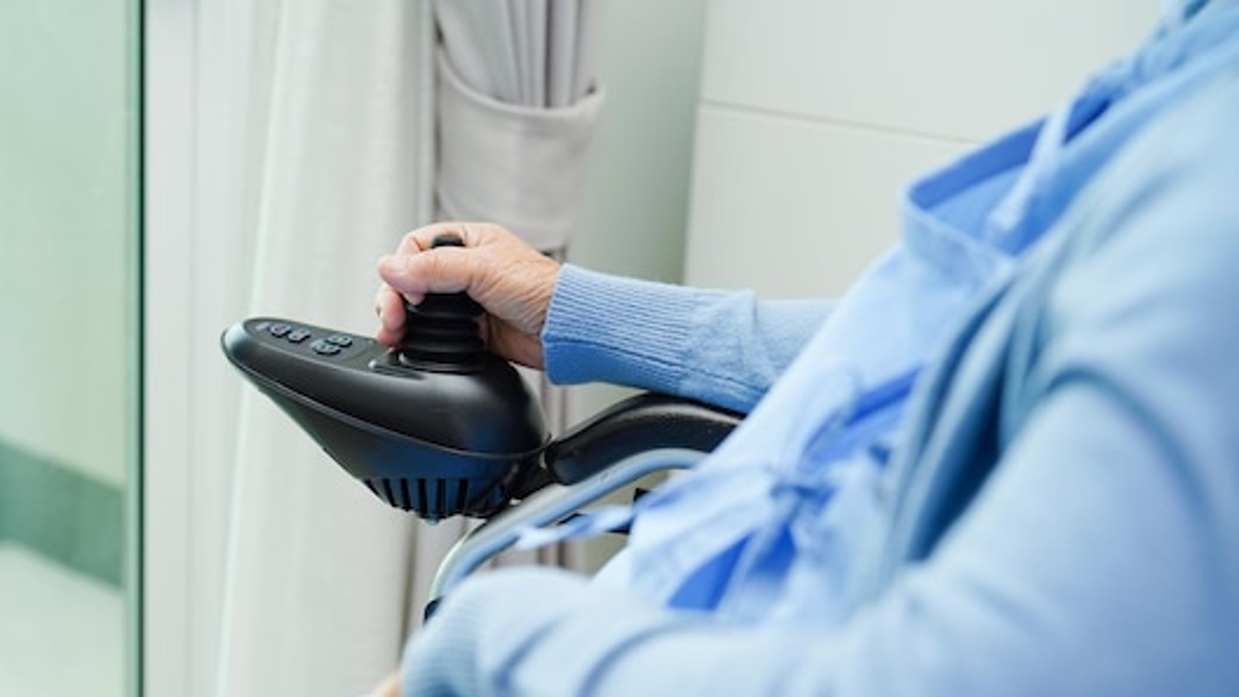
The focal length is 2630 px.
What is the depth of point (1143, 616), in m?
0.959
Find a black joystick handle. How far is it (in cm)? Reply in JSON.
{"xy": [444, 329], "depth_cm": 137.2}
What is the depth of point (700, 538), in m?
1.154
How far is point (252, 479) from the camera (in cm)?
192.1
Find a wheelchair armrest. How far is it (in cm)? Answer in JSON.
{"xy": [637, 435], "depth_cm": 135.6}
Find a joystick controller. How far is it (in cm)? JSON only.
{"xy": [404, 404], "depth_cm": 133.7}
